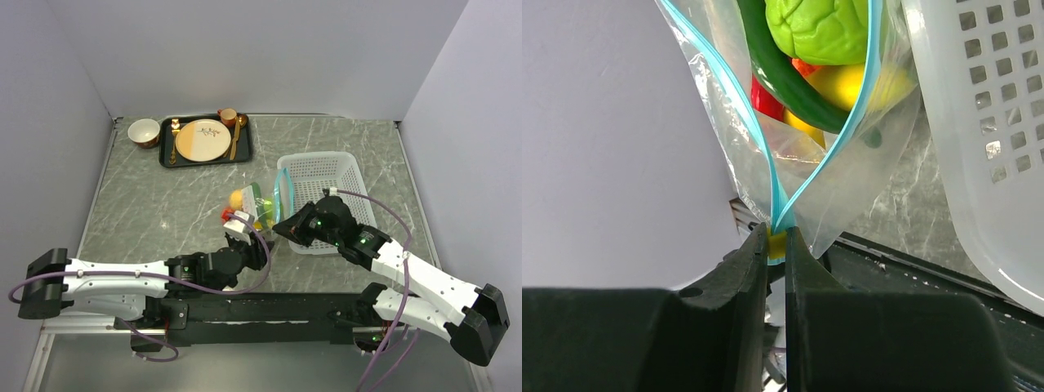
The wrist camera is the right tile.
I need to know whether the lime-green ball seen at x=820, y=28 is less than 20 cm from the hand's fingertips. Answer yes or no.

Yes

